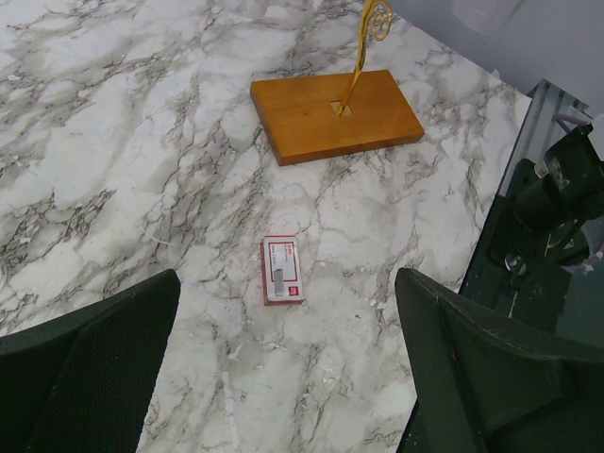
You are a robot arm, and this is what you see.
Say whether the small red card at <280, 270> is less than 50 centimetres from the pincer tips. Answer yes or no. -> Yes.
